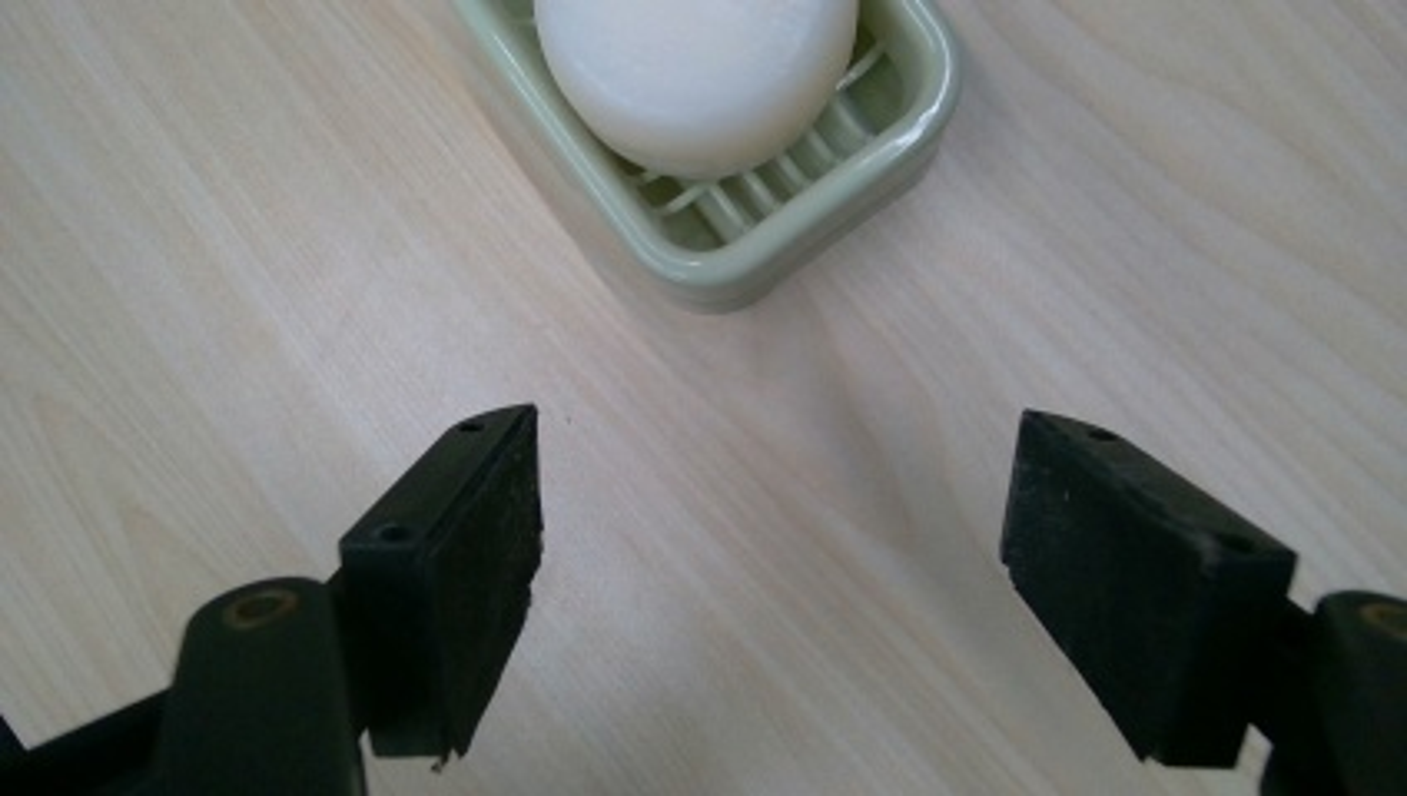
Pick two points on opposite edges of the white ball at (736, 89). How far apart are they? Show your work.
Actual span ≈ 5.5 cm
Opposite edges: (562, 89), (834, 89)
Apparent span = 834 - 562 = 272 px
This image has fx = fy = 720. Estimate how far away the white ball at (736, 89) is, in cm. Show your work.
Depth = focal length × actual span / apparent span = 720 × 5.5 / 272 = 14.6 cm
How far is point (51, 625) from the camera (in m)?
0.210
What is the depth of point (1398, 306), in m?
0.172
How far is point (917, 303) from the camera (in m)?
0.183
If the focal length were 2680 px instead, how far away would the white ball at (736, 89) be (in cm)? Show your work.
Depth = focal length × actual span / apparent span = 2680 × 5.5 / 272 = 54.2 cm
